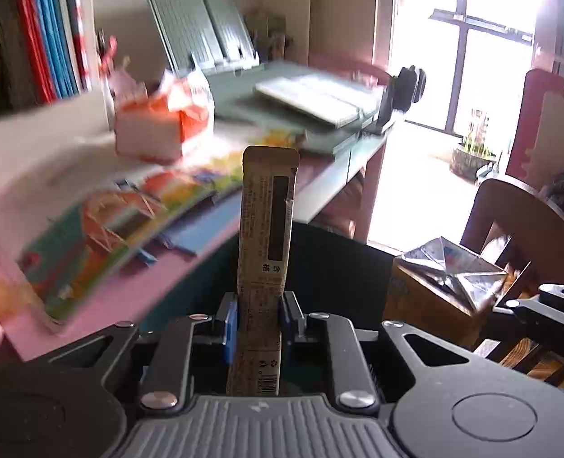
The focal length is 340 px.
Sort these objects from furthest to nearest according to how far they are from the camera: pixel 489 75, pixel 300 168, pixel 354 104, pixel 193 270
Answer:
1. pixel 489 75
2. pixel 354 104
3. pixel 300 168
4. pixel 193 270

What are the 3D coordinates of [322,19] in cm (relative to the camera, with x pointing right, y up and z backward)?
(15.5, 72.9, -102.3)

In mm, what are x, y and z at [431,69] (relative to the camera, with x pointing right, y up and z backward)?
(1217, 1255, -2318)

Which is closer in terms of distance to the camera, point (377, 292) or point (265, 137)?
point (377, 292)

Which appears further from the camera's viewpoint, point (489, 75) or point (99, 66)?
point (489, 75)

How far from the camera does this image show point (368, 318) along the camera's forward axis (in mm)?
352

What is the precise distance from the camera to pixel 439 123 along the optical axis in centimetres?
252.8

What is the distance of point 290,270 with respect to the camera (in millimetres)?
362

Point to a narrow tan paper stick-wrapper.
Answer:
[265,253]

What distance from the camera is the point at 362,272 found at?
0.335 metres

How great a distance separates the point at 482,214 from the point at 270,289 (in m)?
0.462

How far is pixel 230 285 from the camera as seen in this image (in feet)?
1.069

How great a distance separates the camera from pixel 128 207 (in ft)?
0.939

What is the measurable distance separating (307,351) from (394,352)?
27mm

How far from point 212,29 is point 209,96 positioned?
1.356 feet

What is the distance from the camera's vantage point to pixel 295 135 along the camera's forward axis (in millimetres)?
460

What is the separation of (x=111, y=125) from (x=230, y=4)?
1.698ft

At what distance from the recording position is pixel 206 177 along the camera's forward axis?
0.342 metres
